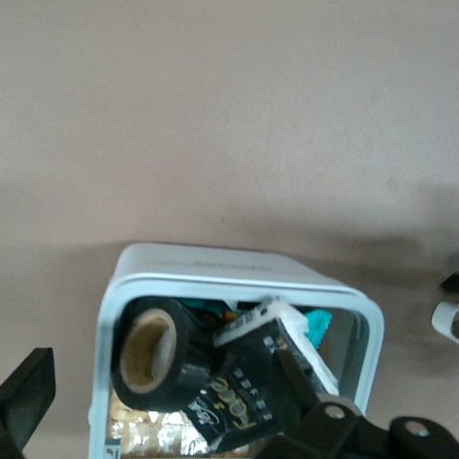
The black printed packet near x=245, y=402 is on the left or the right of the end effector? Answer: The answer is right.
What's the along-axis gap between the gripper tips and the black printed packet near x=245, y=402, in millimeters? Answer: 15 mm or so.
